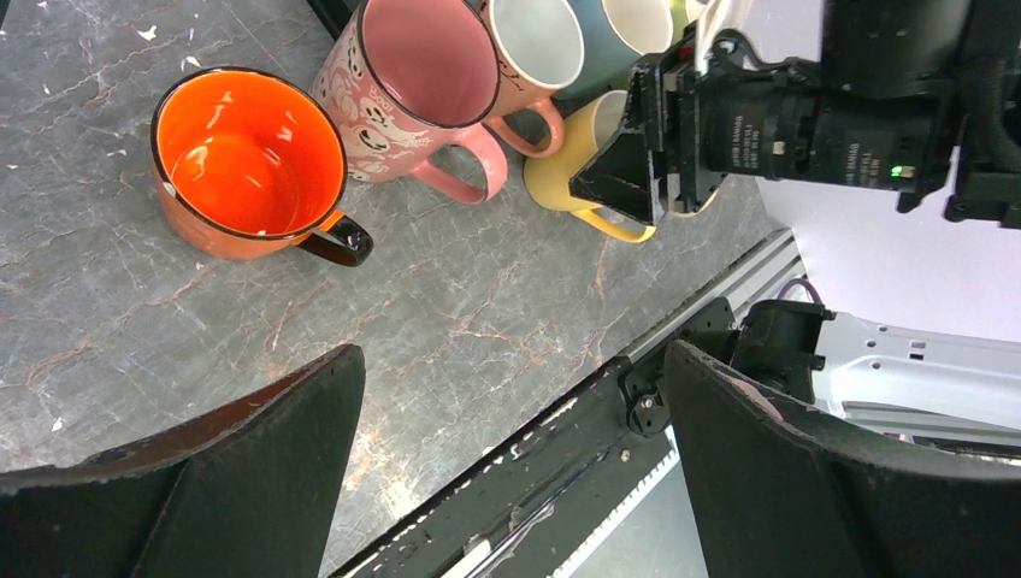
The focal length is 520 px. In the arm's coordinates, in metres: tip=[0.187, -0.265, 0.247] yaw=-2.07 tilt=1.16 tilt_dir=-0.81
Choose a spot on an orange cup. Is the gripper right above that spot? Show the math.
Orange cup: at (246, 163)
Where the gripper would land: (309, 373)
Error right in the image ≈ -0.051 m
Error up in the image ≈ 0.125 m
Image right, in the arm's axes = (cos(yaw), sin(yaw)) = (cos(-2.07), sin(-2.07)) = (-0.479, -0.878)
Image up, in the arm's axes = (-sin(yaw), cos(yaw)) = (0.878, -0.479)
Move = error right * image right + error up * image up = -0.051 * (-0.479, -0.878) + 0.125 * (0.878, -0.479) = (0.134, -0.015) m
Target = tip + move = (0.187, -0.265) + (0.134, -0.015) = (0.321, -0.280) m
Length of the move = sqrt(0.134^2 + (-0.015)^2) = 0.135 m
Lined up (within 0.02 m)? 0.135 >= 0.02, so no
